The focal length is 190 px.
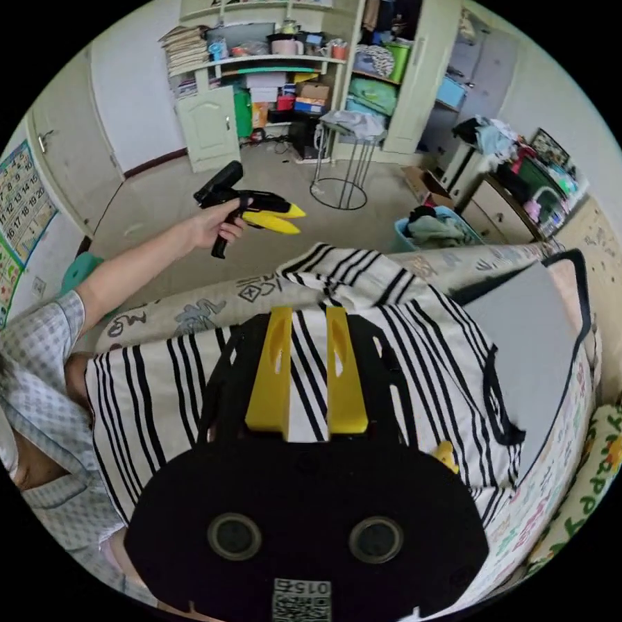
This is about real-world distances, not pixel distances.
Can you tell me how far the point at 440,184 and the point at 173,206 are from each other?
229.8 centimetres

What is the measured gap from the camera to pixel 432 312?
320mm

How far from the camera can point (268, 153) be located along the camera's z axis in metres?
1.55

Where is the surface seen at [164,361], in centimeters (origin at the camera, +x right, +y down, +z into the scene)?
(-18.8, 6.5, 20.4)

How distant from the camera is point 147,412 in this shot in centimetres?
17.2

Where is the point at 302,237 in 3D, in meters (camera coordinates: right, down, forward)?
(-0.049, -0.423, 1.082)

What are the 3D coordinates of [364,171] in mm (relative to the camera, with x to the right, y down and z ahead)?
(517, -1318, 1545)

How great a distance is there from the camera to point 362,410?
63 mm

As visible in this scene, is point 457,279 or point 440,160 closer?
point 457,279

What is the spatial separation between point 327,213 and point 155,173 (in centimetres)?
199.1

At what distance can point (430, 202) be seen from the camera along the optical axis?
4.382ft

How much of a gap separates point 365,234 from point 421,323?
0.99 metres

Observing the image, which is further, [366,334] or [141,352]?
[141,352]

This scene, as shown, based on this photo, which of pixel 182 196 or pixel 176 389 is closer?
pixel 176 389

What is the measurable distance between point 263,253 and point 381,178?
1.44 metres

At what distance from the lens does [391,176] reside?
5.221 feet

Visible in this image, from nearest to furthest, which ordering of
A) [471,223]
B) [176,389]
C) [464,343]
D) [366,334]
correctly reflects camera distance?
[366,334] → [176,389] → [464,343] → [471,223]

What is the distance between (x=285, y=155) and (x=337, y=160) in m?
0.51

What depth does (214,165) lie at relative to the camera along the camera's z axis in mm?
1373

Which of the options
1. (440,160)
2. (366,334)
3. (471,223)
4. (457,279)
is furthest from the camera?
(440,160)

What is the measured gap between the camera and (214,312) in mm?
299

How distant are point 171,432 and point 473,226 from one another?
200.0 cm

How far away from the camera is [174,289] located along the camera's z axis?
2.869 ft
